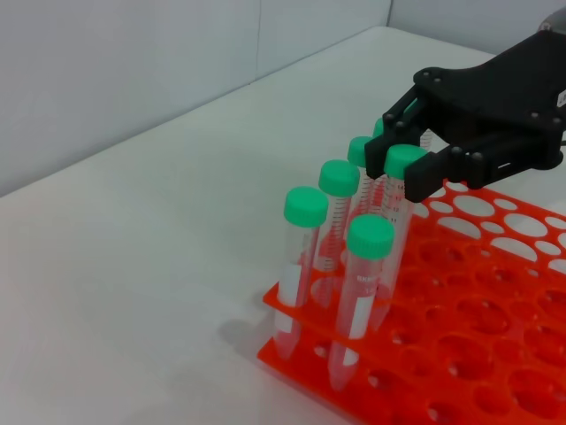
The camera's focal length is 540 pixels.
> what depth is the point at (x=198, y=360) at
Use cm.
31.6 cm, roughly.
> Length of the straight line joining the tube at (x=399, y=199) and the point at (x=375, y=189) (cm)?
Estimated: 4.4 cm.
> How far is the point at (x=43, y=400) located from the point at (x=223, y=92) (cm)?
Roughly 42.5 cm in a straight line.
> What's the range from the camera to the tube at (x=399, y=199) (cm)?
Maybe 28.7 cm.
